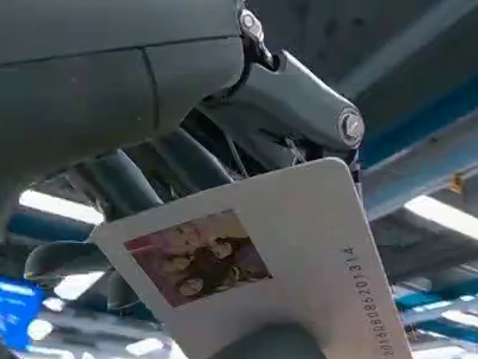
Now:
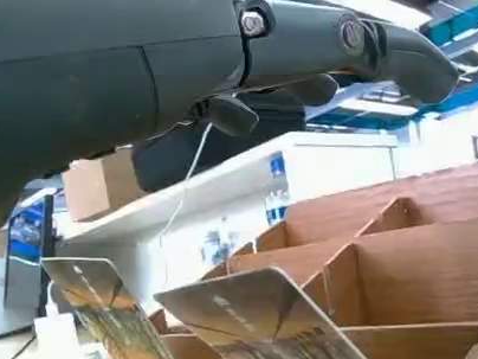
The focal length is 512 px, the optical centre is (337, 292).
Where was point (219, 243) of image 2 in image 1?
out of view
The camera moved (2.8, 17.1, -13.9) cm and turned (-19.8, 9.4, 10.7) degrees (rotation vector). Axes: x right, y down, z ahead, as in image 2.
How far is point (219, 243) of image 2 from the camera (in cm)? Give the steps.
Match in image 1: out of view, so can't triangulate
Depth by eye ≈ 98.3 cm
